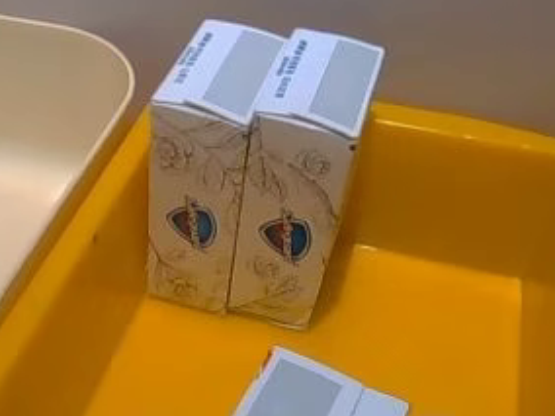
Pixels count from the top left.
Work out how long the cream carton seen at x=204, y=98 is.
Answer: 110 mm.
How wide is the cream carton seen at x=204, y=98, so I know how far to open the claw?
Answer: 33 mm.
